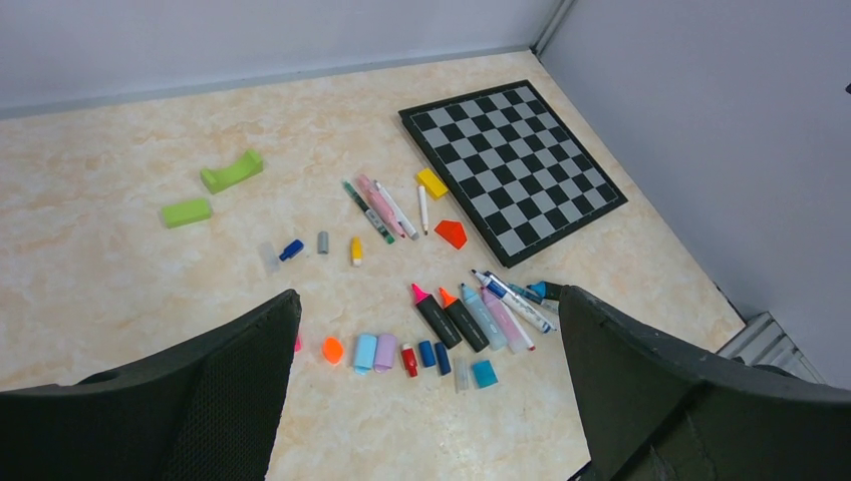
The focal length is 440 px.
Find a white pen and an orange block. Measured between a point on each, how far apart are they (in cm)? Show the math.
White pen: pixel (405, 224), depth ≈ 63.2 cm
Orange block: pixel (451, 229), depth ≈ 64.2 cm
Difference across the image ≈ 6.6 cm
Depth difference = 64.2 - 63.2 = 1.0 cm
Total distance = √(difference across the image² + depth difference²) = √(6.6² + 1.0²) = 6.7 cm
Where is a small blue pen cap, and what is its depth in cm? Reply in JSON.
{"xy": [427, 353], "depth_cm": 54.3}
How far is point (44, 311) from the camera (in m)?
0.447
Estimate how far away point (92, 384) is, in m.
0.074
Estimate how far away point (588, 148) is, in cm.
86.4
